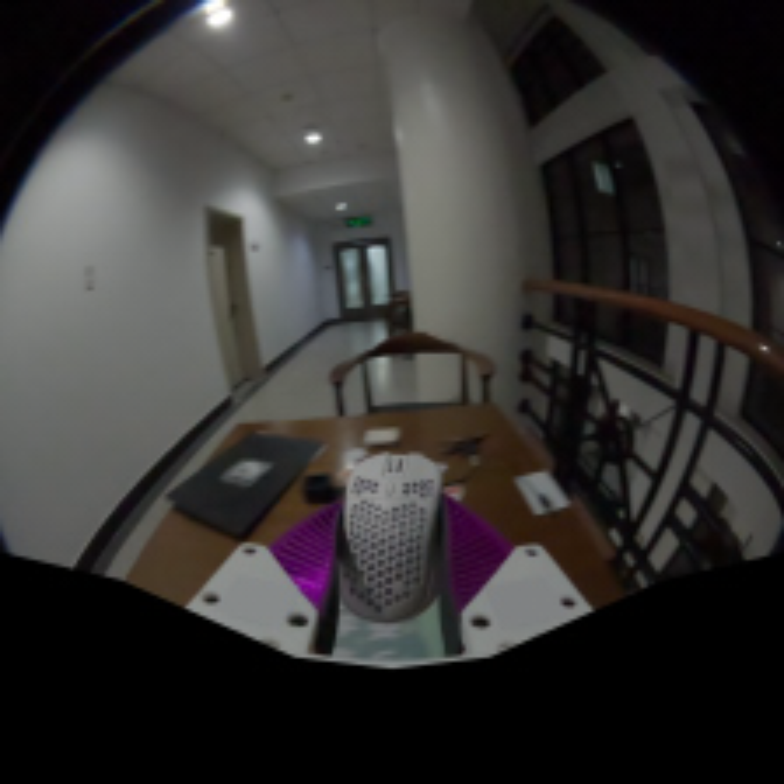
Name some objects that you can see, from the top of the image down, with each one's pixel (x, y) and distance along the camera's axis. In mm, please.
- wooden chair: [411, 341], 1454 mm
- small white box: [390, 435], 653 mm
- white card: [243, 474], 545 mm
- black laptop: [250, 477], 533 mm
- small black box: [316, 488], 476 mm
- white card: [540, 491], 448 mm

